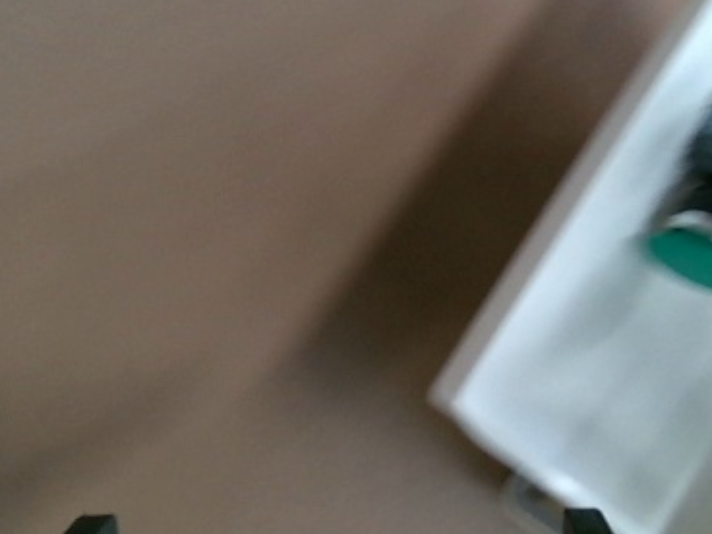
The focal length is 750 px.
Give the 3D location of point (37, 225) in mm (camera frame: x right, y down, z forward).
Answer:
(-94, -12, 225)

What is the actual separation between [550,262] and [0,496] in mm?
190

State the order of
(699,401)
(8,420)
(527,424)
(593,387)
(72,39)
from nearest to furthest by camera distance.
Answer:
(72,39)
(8,420)
(527,424)
(593,387)
(699,401)

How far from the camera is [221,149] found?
25.3 cm

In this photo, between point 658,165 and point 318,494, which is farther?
point 318,494

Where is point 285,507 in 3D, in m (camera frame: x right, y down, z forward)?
(-0.029, 0.101, 0.320)

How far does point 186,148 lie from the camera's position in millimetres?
246

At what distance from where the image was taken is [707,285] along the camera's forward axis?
0.931 ft

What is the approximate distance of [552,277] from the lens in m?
0.250

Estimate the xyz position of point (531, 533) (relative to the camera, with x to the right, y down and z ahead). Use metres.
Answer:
(0.104, 0.158, 0.445)

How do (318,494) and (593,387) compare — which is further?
(318,494)

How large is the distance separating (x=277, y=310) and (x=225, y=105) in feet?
0.264

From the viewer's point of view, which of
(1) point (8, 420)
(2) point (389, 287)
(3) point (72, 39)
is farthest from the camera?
(2) point (389, 287)

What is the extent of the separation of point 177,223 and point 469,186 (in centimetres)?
13.5

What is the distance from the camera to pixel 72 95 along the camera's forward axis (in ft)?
0.720

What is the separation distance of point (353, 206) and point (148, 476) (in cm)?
12.5

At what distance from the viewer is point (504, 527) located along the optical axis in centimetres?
42.6

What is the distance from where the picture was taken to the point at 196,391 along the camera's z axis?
0.904 ft

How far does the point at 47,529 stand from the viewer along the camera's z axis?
0.842ft

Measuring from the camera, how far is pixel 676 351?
32.7 cm

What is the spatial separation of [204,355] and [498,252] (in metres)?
0.150

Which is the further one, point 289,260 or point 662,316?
point 662,316

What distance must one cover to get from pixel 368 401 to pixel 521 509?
0.425 ft
